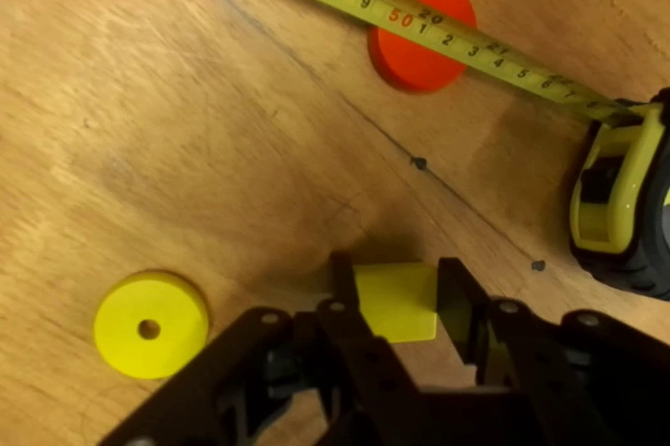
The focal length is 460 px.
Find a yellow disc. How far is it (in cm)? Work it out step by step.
Position in the image: (153, 322)
Edges: (111, 364), (191, 284)
Size in the image = √((191 - 111)² + (364 - 284)²) = 113 px
Physical size ≈ 3.7 cm
Depth = focal length × physical size / size in the image = 460 × 3.7 / 113 = 15.1 cm
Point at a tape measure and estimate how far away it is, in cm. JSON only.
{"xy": [640, 204], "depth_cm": 15.2}
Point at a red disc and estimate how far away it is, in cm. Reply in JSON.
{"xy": [413, 67], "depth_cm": 15.4}
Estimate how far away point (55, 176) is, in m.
0.148
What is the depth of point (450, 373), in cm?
18.8
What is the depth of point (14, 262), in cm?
15.0
